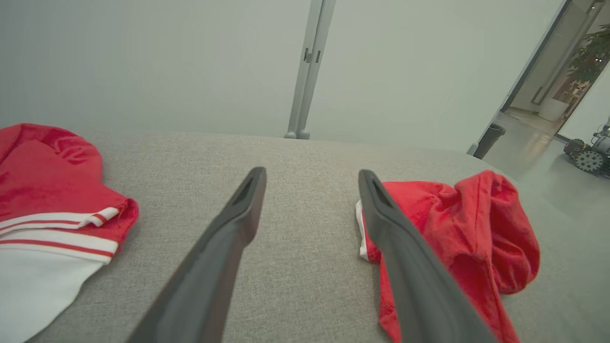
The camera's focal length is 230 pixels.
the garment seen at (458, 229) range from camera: 169 mm
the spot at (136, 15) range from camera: 467 mm
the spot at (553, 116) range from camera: 3247 mm
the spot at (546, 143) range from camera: 2676 mm
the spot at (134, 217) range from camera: 190 mm
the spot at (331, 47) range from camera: 650 mm
